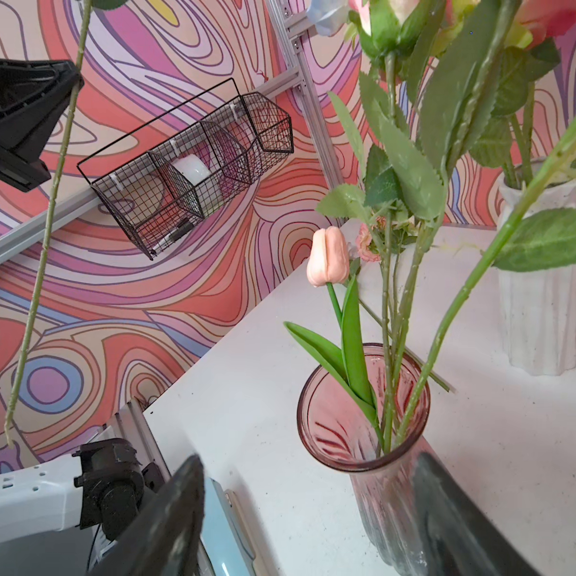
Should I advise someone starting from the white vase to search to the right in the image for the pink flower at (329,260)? no
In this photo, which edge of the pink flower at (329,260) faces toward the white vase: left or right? right
